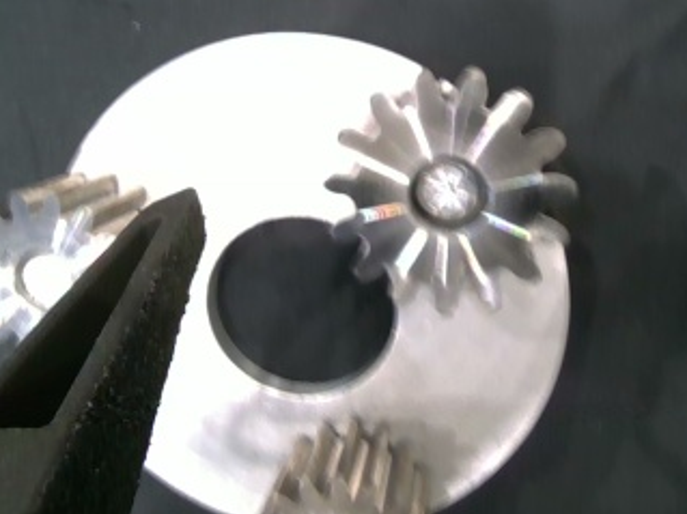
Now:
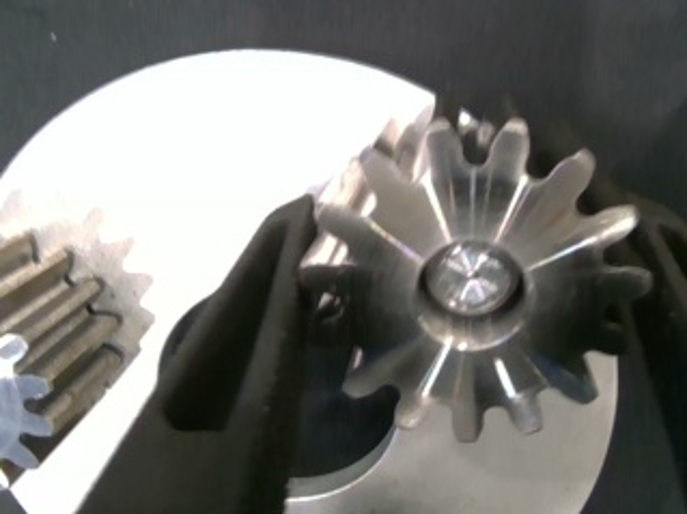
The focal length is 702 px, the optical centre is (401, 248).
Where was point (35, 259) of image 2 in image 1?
[116, 193]
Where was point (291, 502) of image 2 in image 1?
[310, 406]
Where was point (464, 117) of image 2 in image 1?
[447, 85]
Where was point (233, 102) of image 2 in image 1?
[273, 72]
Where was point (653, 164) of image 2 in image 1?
[593, 124]
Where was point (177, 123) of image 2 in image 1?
[230, 89]
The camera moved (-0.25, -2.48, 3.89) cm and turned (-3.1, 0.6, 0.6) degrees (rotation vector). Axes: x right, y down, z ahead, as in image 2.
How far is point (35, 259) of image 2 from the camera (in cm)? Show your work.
In image 1: (116, 193)
Lens distortion: small
Without the rotation = (116, 193) rotated by (3.1, -0.6, -0.6) degrees = (105, 157)
Parallax in y = 157 - 259 = -102 px
Pixels from centre = 157 - 248 = -91 px
Depth = (focal length * move down - pixels from centre * move ahead) / parallax = (702 * (-2.48) - (-91) * 3.89) / (-102) = (-1740.96 - (-353.99)) / (-102) = -1386.97 / (-102) = 13.6 cm
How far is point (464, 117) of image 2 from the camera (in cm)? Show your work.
In image 1: (447, 85)
Lens distortion: small
Without the rotation = (447, 85) rotated by (3.1, -0.6, -0.6) degrees = (438, 44)
Parallax in y = 44 - 117 = -73 px
Pixels from centre = 44 - 248 = -204 px
Depth = (focal length * move down - pixels from centre * move ahead) / parallax = (702 * (-2.48) - (-204) * 3.89) / (-73) = (-1740.96 - (-793.56)) / (-73) = -947.4 / (-73) = 13.0 cm
